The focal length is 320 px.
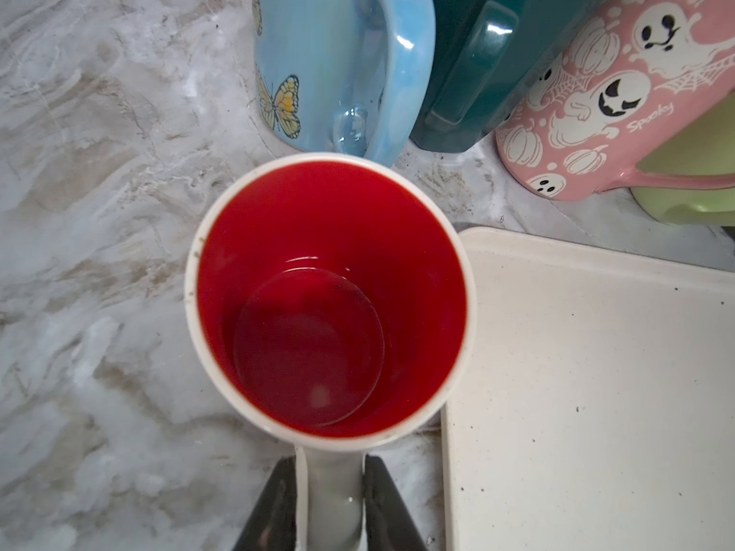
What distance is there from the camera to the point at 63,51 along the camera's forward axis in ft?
0.630

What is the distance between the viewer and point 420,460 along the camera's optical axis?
0.512ft

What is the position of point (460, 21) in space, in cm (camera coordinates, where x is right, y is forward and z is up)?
(4.2, 16.3, 11.0)

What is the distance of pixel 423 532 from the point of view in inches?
5.68

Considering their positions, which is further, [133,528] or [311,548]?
[133,528]

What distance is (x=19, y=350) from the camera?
0.412 feet

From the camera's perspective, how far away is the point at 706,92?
0.176 metres

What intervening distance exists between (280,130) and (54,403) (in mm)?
173

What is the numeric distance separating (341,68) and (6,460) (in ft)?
0.686

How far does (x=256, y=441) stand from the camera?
5.47 inches

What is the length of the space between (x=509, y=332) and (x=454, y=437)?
6.7cm

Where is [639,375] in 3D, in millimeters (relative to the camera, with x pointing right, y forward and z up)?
(160, 210, -56)

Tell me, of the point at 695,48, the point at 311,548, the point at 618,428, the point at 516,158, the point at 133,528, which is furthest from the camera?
the point at 516,158

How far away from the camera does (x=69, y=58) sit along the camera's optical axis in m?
0.191

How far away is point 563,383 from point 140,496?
8.54 inches

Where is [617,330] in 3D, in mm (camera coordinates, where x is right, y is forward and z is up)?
(154, 219, -33)

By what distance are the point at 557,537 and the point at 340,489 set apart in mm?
140

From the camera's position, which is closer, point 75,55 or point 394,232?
point 394,232

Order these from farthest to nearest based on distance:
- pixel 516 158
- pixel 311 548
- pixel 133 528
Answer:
pixel 516 158 > pixel 133 528 > pixel 311 548

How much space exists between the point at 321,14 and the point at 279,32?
0.086 ft

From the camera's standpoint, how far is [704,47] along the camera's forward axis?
0.531ft

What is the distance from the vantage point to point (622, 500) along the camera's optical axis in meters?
0.175

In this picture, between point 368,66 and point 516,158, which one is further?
point 516,158
